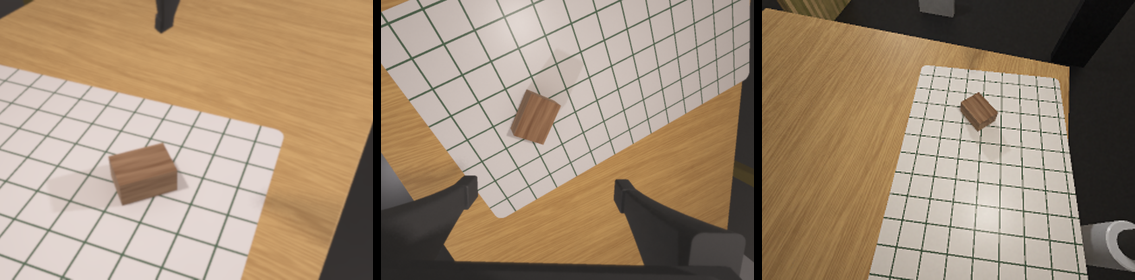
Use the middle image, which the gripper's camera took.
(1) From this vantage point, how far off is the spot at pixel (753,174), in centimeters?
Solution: ~135.5cm
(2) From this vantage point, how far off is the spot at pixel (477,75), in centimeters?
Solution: ~38.4cm
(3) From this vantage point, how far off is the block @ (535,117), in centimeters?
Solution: ~40.6cm
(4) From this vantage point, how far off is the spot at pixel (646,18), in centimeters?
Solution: ~45.2cm
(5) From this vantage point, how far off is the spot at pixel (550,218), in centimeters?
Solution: ~55.8cm
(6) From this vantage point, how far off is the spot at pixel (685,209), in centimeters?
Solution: ~73.4cm
